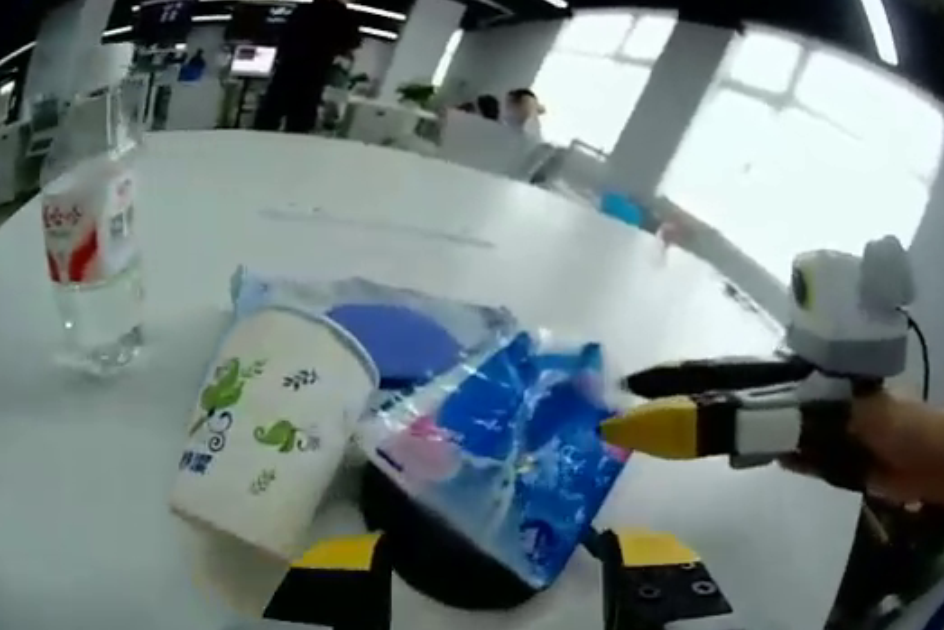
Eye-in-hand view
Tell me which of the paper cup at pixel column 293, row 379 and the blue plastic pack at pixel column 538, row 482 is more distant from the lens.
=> blue plastic pack
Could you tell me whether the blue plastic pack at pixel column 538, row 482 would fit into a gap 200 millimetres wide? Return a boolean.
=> True
